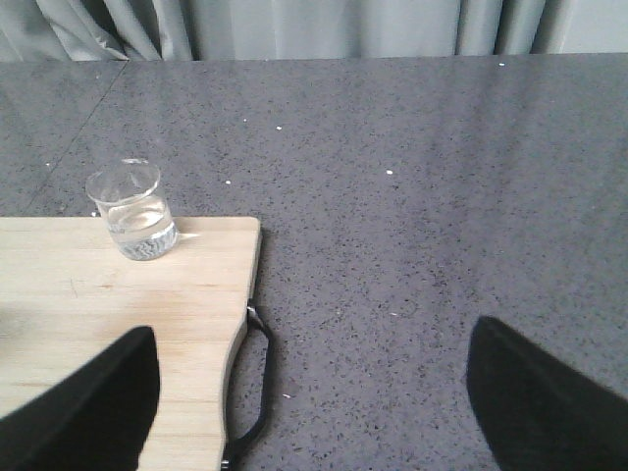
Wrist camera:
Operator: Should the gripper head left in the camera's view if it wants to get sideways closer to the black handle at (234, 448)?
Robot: yes
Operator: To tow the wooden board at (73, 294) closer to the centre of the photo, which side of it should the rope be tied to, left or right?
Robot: right
